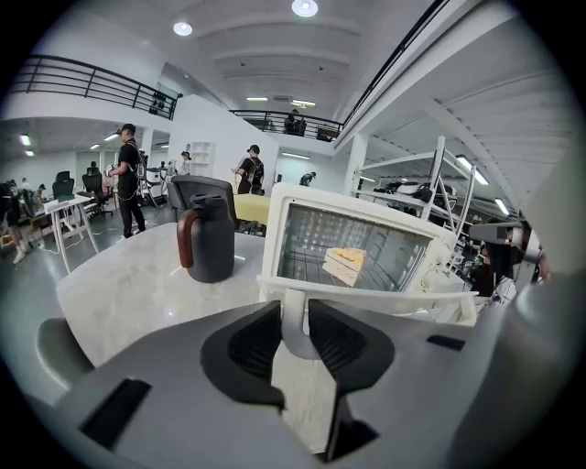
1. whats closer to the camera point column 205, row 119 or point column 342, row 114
point column 205, row 119
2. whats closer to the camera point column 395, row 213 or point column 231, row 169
point column 395, row 213
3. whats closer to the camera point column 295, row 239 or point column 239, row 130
point column 295, row 239
